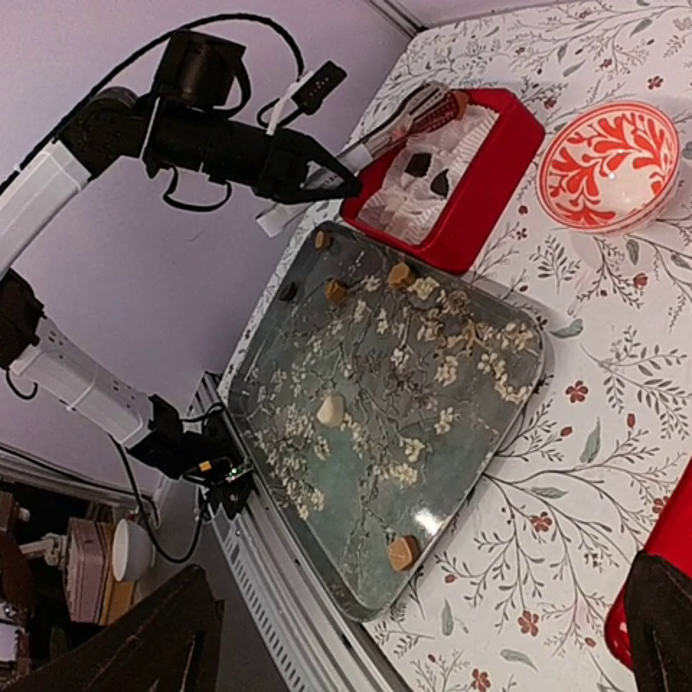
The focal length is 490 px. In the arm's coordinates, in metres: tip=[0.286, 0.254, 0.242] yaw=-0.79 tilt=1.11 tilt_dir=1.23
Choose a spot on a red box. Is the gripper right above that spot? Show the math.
Red box: pixel (486, 188)
Going straight down, the gripper lands at: (681, 566)
Gap right in the picture ≈ -0.085 m
Gap up in the picture ≈ 0.332 m
Picture right, in the arm's axes = (cos(yaw), sin(yaw)) = (cos(-0.79), sin(-0.79)) = (0.704, -0.710)
Picture up, in the arm's axes = (-sin(yaw), cos(yaw)) = (0.710, 0.704)
Move = gap right × picture right + gap up × picture up = -0.085 × (0.704, -0.710) + 0.332 × (0.710, 0.704) = (0.176, 0.294) m
Goal = tip + move = (0.286, 0.254) + (0.176, 0.294) = (0.462, 0.548) m
Length of the move = √(0.176² + 0.294²) = 0.343 m
Lined up (within 0.02 m)? 0.343 ≥ 0.02, so no
